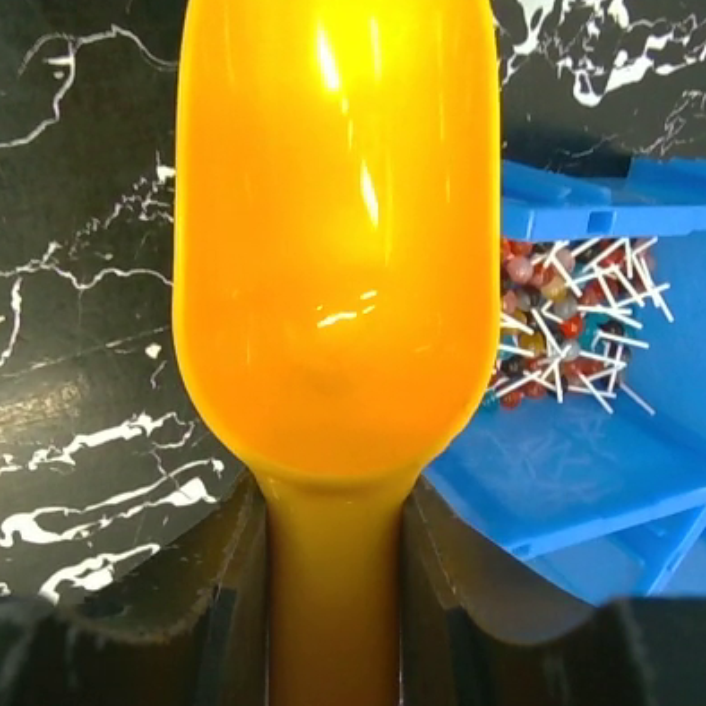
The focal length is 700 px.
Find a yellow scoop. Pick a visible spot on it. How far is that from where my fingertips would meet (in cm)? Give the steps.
Where the fingertips would meet: pixel (333, 473), depth ~ 14.9 cm
Yellow scoop: pixel (337, 122), depth ~ 10.9 cm
Ahead = object depth - fingertip depth = 10.9 - 14.9 = -4.0 cm
Right of the fingertips ~ 0.1 cm
Down from the fingertips ~ -6.0 cm
Distance = sqrt(ahead**2 + right**2 + down**2) = sqrt((-4.0)**2 + 0.1**2 + (-6.0)**2) = 7.2 cm
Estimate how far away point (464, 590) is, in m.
0.081
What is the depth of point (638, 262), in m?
0.391
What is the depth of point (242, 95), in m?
0.112
